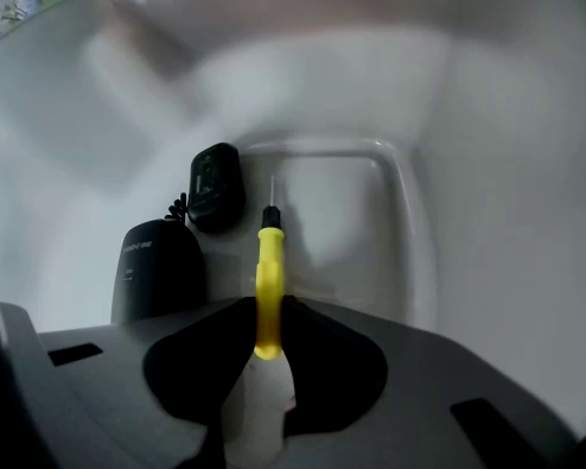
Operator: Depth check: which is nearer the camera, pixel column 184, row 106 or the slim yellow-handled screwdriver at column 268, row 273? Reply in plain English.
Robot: The closer one is the slim yellow-handled screwdriver at column 268, row 273.
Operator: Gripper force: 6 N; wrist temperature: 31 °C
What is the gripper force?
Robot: 6 N
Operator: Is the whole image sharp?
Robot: No, it looks soft and hazy, with blurry areas especially near the top.
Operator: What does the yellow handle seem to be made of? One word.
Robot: Plastic
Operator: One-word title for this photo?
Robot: Gripping
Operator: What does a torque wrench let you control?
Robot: How tightly a fastener is turned
